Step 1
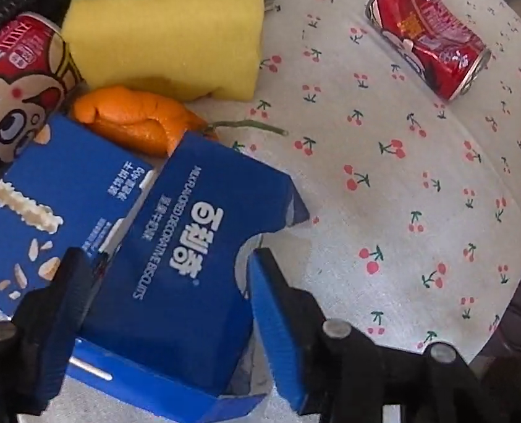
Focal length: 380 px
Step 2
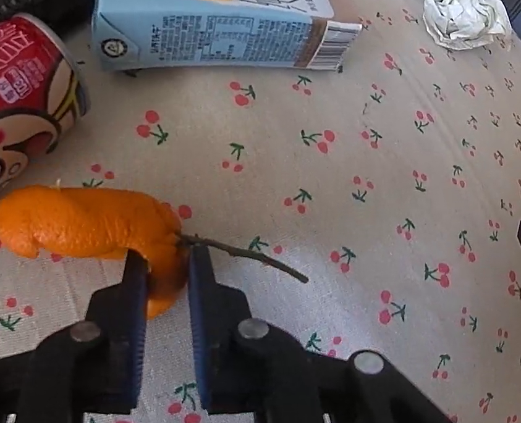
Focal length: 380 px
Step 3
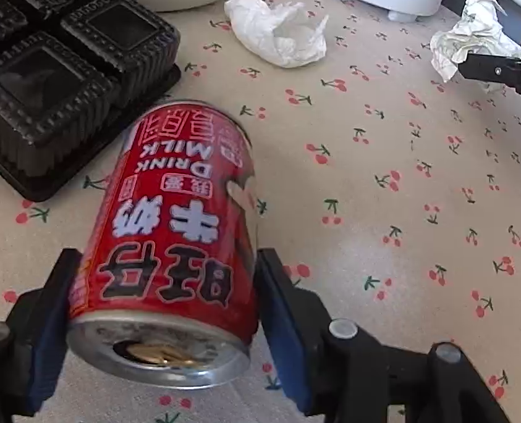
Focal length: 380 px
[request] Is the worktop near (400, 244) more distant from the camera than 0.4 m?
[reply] no
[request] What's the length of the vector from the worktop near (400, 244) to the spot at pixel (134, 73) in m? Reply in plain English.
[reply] My estimate is 0.142 m.
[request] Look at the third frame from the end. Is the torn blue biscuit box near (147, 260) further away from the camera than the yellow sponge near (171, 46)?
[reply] no
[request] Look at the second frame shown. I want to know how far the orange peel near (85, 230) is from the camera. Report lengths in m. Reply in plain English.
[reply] Roughly 0.101 m.
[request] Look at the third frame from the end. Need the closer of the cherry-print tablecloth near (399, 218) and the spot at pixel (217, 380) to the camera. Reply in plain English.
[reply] The spot at pixel (217, 380) is the nearer one.
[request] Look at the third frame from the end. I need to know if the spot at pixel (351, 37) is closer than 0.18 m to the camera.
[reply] no
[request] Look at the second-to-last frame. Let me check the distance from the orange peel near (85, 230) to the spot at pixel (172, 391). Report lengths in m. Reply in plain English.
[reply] roughly 0.067 m
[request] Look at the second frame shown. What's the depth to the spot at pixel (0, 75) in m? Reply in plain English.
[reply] 0.092 m from the camera.
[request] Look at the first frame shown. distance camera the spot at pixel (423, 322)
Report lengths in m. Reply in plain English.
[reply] The camera is 0.179 m from the spot at pixel (423, 322).
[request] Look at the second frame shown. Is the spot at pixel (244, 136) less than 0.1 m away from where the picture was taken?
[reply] no
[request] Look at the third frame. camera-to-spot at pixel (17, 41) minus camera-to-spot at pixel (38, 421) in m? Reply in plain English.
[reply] The gap is 0.025 m.
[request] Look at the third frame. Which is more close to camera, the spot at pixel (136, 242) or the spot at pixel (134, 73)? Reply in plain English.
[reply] That's the spot at pixel (136, 242).
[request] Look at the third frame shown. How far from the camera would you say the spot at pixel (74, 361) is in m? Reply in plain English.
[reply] I'd estimate 0.115 m.
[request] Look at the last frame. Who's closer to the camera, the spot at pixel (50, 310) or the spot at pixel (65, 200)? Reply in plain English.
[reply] It looks like the spot at pixel (50, 310) is nearer.
